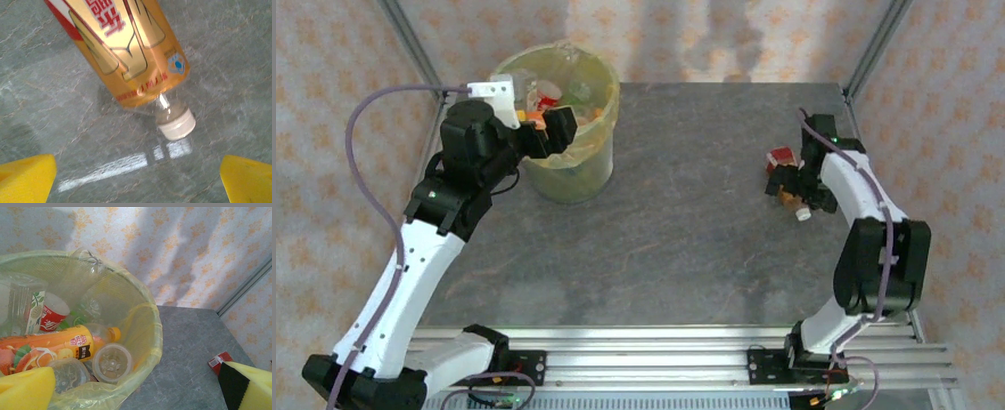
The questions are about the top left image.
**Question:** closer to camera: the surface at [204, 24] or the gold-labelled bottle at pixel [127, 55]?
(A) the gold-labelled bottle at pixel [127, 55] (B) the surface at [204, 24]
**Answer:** A

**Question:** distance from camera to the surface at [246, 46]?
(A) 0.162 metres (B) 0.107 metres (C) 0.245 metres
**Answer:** A

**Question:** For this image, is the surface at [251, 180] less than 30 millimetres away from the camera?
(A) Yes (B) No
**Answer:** B

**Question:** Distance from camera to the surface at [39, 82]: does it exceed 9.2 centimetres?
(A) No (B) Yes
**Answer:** B

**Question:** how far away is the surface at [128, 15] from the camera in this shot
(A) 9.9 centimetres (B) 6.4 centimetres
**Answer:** A

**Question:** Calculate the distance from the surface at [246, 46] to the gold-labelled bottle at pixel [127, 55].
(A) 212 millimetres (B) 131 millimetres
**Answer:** B

